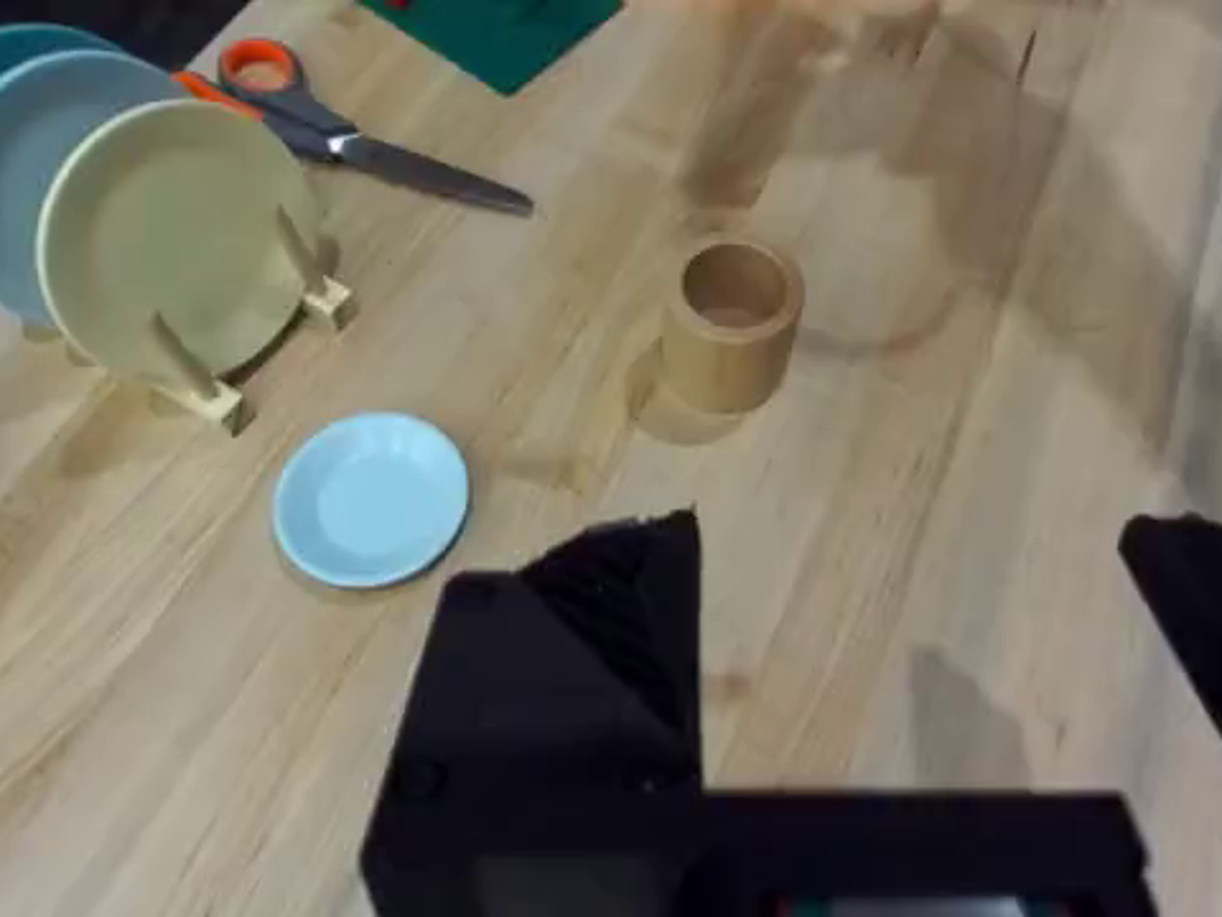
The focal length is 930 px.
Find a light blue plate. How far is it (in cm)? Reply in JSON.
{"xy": [372, 480], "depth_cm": 39.5}
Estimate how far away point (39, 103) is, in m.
0.341
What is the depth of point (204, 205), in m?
0.365
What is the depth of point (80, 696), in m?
0.352
